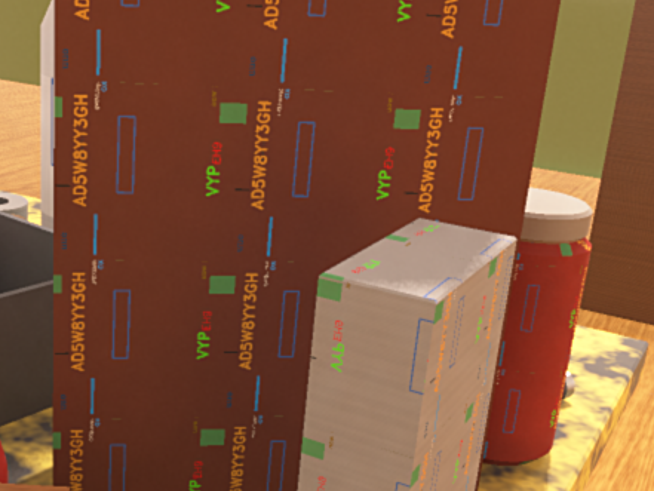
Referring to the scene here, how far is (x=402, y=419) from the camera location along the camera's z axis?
1.020 ft

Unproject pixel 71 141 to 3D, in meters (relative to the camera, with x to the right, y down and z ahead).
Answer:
(-0.102, -0.042, 0.392)

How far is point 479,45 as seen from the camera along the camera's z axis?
424 millimetres

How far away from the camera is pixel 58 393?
42.3cm

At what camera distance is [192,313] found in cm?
42.7

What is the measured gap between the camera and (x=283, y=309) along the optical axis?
1.437 ft

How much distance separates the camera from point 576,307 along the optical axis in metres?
0.525

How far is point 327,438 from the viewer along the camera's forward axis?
32.5cm

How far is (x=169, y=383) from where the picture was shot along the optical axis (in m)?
0.435

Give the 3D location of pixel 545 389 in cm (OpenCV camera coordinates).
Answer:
(11.3, 7.5, 52.8)

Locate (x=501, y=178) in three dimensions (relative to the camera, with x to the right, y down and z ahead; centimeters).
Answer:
(7.6, -2.9, 44.5)

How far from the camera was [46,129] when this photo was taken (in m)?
0.760
